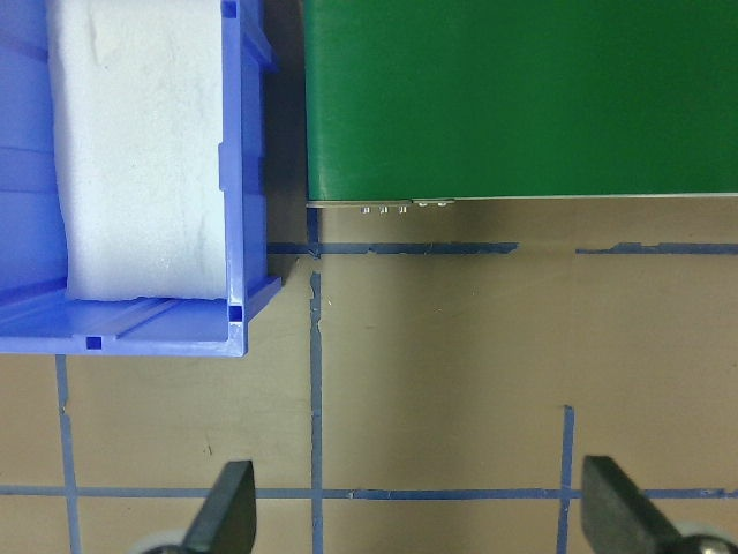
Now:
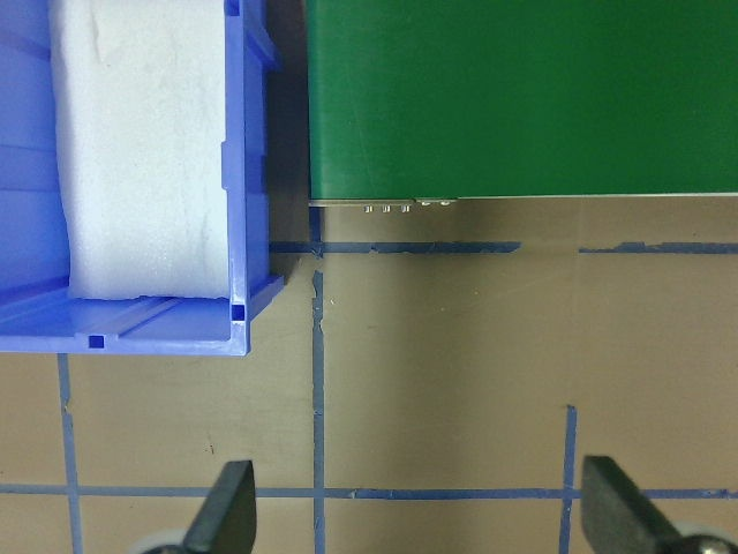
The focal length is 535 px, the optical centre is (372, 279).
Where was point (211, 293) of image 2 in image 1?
[209, 294]
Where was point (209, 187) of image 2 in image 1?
[206, 188]
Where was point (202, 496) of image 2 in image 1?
[200, 497]
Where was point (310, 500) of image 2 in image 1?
[308, 501]
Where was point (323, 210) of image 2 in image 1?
[321, 211]
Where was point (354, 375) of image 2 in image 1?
[352, 376]
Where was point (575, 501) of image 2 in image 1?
[574, 501]
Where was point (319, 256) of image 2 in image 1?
[317, 257]
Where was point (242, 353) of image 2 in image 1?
[240, 354]
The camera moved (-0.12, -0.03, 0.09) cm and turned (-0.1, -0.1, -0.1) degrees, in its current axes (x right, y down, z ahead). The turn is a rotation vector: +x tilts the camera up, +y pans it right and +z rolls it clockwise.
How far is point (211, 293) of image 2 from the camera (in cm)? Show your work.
In image 1: (209, 294)
Lens distortion: small
Without the rotation = (209, 294) rotated by (0.1, 0.1, 0.1) degrees = (210, 293)
Parallax in x = 210 − 211 = -1 px, too small to triangulate
Estimated depth ≈ 45.9 cm
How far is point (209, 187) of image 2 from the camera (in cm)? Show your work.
In image 1: (206, 188)
Lens distortion: small
Without the rotation = (206, 188) rotated by (0.1, 0.1, 0.1) degrees = (207, 187)
Parallax in x = 207 − 209 = -2 px, too small to triangulate
Estimated depth ≈ 44.7 cm
